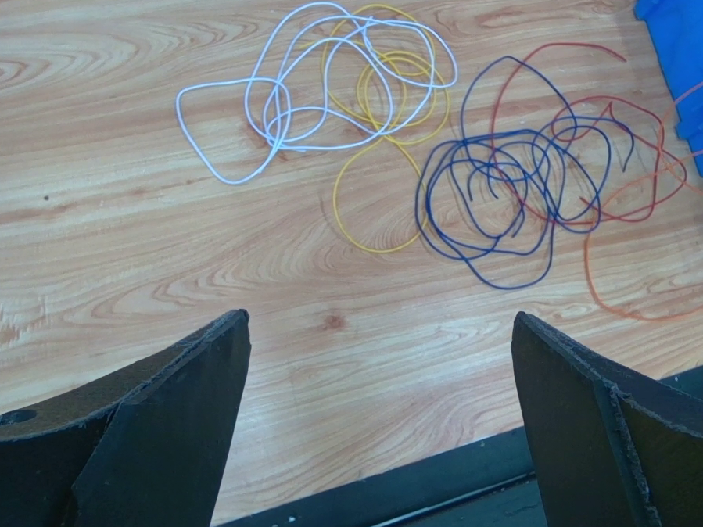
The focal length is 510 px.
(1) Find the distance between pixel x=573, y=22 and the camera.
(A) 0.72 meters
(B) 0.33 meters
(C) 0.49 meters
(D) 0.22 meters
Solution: C
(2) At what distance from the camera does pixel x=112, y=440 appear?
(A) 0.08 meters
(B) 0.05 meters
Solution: A
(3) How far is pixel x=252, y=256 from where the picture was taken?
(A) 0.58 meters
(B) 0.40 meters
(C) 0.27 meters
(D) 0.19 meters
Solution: B
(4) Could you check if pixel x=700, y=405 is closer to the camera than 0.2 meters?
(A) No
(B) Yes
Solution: B
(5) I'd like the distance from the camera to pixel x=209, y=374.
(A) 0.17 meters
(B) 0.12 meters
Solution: B
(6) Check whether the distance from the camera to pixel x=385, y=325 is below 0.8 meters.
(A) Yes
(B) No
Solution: A
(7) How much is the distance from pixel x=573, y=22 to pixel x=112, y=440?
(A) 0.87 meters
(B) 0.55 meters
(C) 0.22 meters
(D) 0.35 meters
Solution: B
